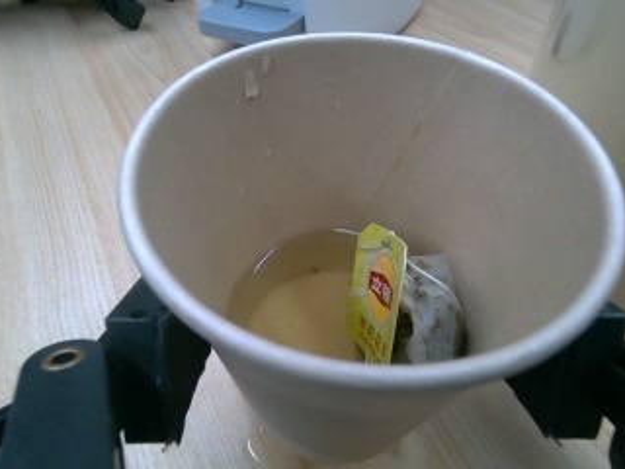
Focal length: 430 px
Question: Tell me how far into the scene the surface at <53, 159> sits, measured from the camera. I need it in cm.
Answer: 23.3 cm

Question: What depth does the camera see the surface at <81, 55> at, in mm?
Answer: 312 mm

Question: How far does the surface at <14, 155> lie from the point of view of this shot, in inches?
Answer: 9.3 in

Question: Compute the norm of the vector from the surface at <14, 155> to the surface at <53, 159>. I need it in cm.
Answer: 2.5 cm

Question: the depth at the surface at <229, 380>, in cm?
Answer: 14.8 cm

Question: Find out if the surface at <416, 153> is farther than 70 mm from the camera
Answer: Yes

